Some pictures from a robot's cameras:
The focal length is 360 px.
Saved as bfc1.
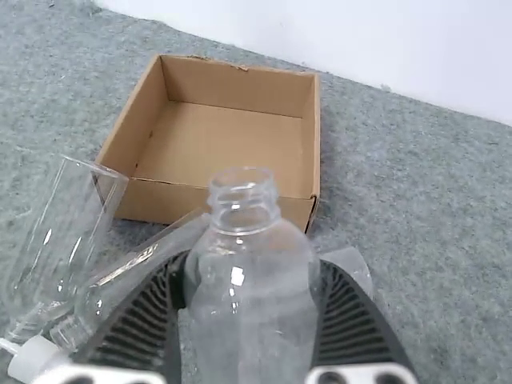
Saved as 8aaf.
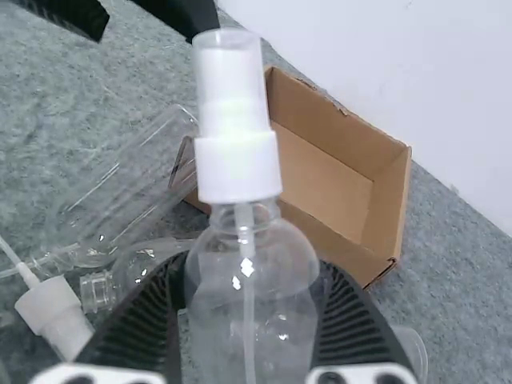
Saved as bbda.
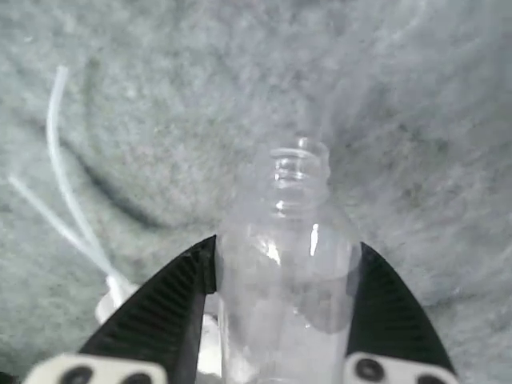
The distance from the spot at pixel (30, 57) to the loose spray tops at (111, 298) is 109 mm.
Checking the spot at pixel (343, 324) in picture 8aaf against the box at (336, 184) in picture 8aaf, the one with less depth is the spot at pixel (343, 324) in picture 8aaf.
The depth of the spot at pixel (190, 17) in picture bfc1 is 465 mm.
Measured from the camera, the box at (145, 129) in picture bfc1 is 326 mm away.
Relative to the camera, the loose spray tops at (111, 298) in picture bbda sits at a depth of 173 mm.
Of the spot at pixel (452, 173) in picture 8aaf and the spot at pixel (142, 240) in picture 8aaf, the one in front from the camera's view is the spot at pixel (142, 240) in picture 8aaf.
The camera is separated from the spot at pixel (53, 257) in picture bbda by 171 mm.
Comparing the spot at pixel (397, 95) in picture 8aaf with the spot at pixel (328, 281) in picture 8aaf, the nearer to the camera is the spot at pixel (328, 281) in picture 8aaf.
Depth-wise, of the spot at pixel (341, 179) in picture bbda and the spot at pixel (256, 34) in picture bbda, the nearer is the spot at pixel (256, 34) in picture bbda.
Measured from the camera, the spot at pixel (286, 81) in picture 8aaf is 341 mm away.
